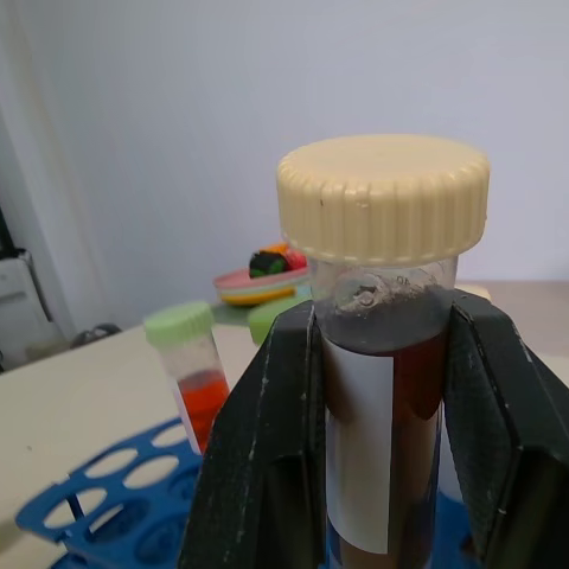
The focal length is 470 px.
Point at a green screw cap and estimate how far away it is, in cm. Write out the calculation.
Location: (178, 325)
Opposite edges: (146, 335), (211, 314)
Size in pixels = √((211 - 146)² + (335 - 314)²) = 68 px
Actual size ≈ 3.2 cm
Depth = focal length · actual size / size in pixels = 470 · 3.2 / 68 = 22.1 cm
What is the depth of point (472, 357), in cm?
7.2
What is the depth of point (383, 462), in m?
0.082
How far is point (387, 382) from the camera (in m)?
0.076
